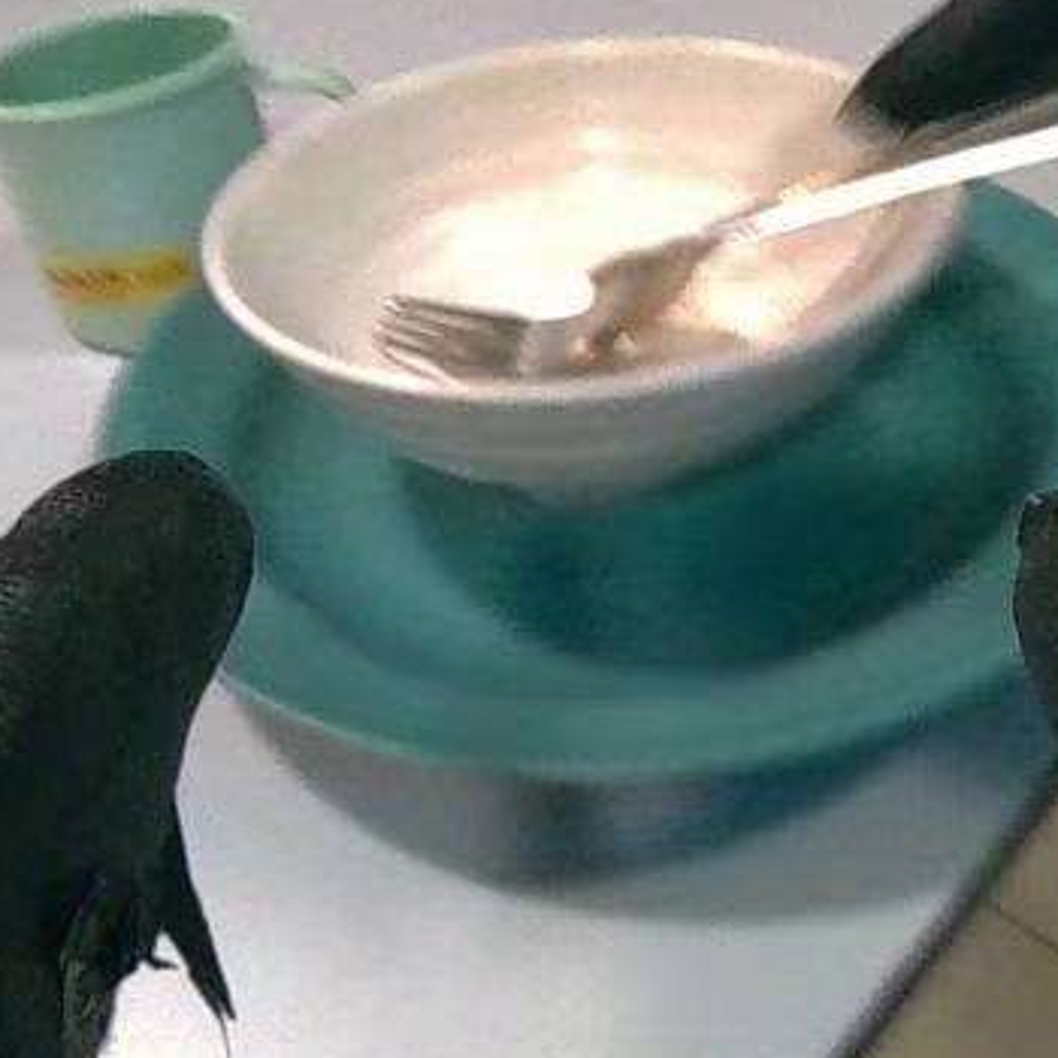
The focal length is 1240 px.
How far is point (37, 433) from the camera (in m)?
0.331
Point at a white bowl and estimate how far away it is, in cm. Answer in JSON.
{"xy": [575, 249], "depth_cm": 30.0}
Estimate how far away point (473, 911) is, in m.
0.207
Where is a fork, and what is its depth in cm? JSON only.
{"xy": [760, 231], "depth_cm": 23.4}
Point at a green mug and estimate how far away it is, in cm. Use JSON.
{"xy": [125, 155], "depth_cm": 31.8}
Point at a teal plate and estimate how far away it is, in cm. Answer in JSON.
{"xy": [971, 509], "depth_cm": 24.8}
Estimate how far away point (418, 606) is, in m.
0.251
